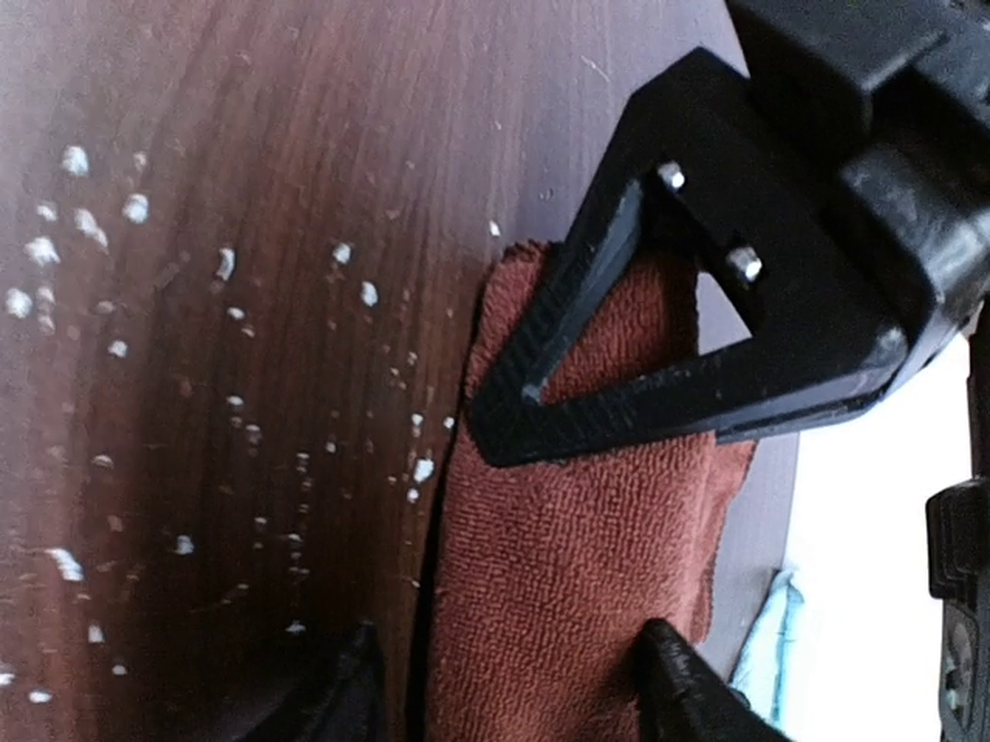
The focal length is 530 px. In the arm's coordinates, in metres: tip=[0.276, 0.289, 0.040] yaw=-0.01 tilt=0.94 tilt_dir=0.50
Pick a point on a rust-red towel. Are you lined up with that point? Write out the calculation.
Rust-red towel: pixel (562, 555)
Where the gripper would land if lowered vertically: (485, 638)
Gap right in the image ≈ 0.012 m
Gap up in the image ≈ 0.017 m
Image right, in the arm's axes = (cos(yaw), sin(yaw)) = (cos(-0.01), sin(-0.01)) = (1.000, -0.010)
Image up, in the arm's axes = (-sin(yaw), cos(yaw)) = (0.010, 1.000)
Move = gap right × image right + gap up × image up = 0.012 × (1.000, -0.010) + 0.017 × (0.010, 1.000) = (0.012, 0.017) m
Goal = tip + move = (0.276, 0.289) + (0.012, 0.017) = (0.288, 0.306) m
Length of the move = √(0.012² + 0.017²) = 0.021 m
Lined up (within 0.02 m)? 0.021 ≥ 0.02, so no
